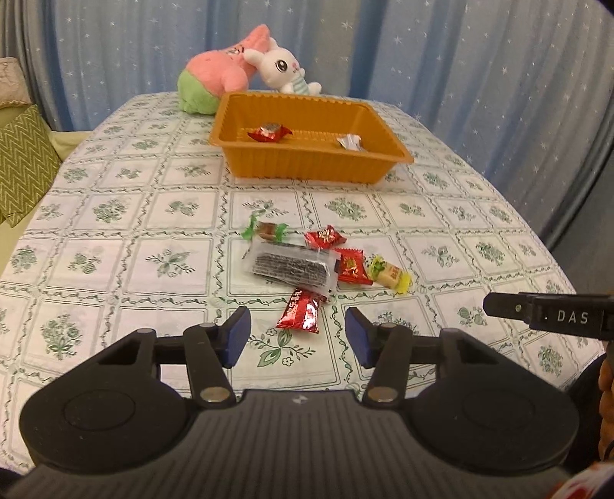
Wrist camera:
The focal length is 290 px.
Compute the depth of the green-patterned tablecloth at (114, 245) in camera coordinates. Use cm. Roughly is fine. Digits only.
27
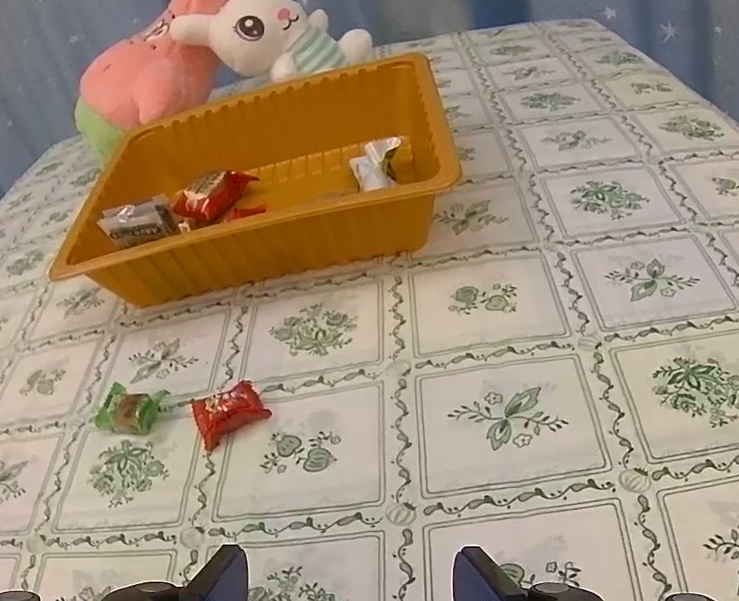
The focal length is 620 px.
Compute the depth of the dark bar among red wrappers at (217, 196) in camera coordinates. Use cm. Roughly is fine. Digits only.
48
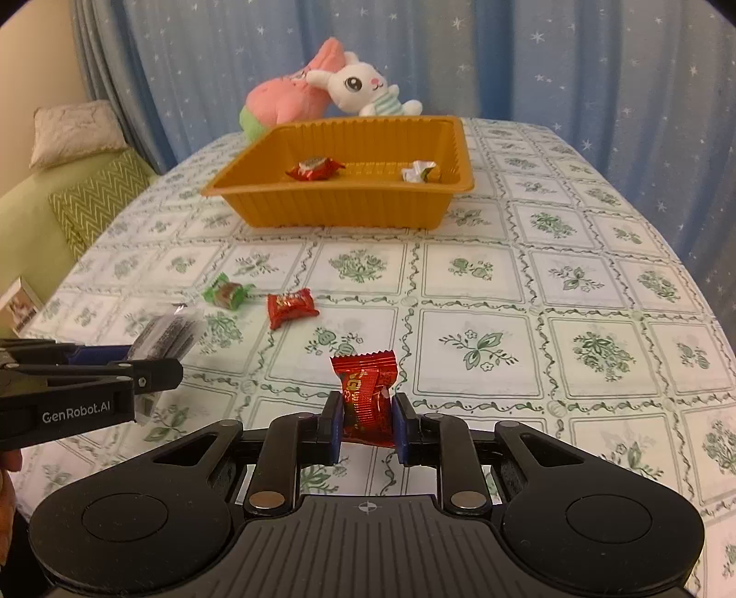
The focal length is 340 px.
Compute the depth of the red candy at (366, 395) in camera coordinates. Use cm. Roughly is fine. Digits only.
14
